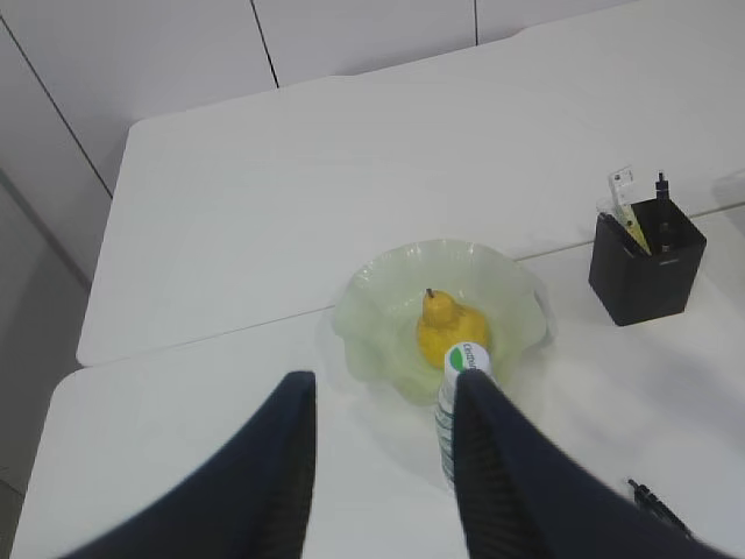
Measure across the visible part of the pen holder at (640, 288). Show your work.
True size ~ 11.7 cm
Edges: (591, 273), (704, 247)
Size in the image = sqrt((704 - 591)**2 + (273 - 247)**2) = 116 px
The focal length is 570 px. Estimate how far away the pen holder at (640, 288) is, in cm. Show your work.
Depth = focal length * true size / size in the image = 570 * 11.7 / 116 = 57.5 cm
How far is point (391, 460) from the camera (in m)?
0.540
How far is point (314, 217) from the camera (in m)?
0.824
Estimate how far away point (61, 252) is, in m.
1.293
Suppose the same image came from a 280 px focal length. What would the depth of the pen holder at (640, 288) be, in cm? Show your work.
Depth = focal length * true size / size in the image = 280 * 11.7 / 116 = 28.2 cm
